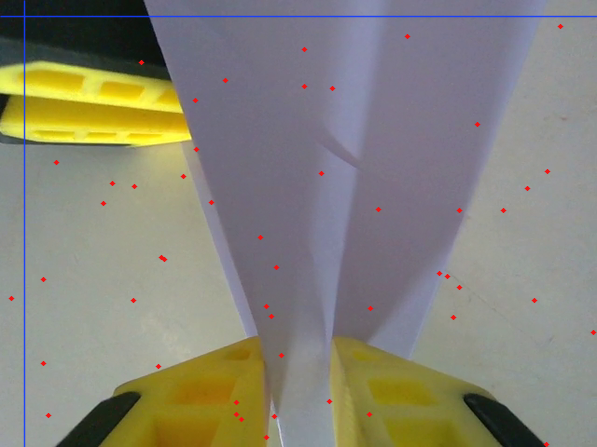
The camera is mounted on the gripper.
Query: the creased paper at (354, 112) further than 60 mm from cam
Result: Yes.
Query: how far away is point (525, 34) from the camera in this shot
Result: 104 mm.
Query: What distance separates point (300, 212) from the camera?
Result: 106 mm.
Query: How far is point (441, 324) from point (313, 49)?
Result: 85 mm.
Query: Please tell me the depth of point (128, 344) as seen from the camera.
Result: 117 mm.
